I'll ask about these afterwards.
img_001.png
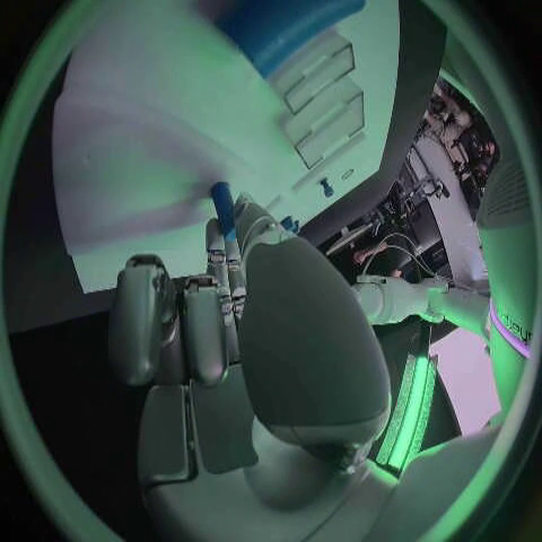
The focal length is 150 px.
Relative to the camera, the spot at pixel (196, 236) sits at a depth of 18 cm.
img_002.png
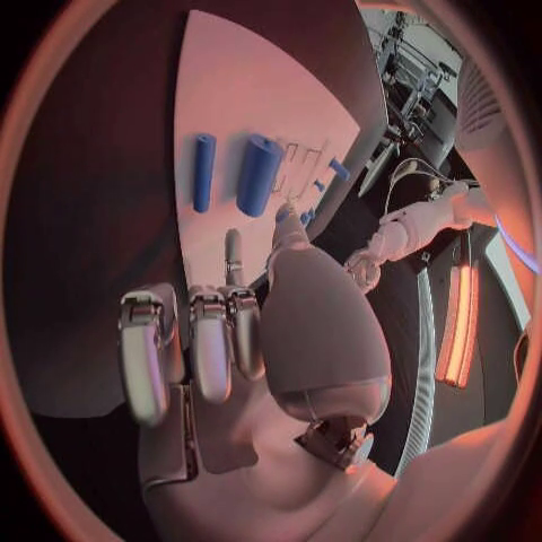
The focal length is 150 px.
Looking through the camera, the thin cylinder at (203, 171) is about 9 cm away.
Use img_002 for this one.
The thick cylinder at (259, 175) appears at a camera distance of 12 cm.
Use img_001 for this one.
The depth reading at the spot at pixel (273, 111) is 9 cm.
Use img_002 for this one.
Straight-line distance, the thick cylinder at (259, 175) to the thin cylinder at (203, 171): 5 cm.
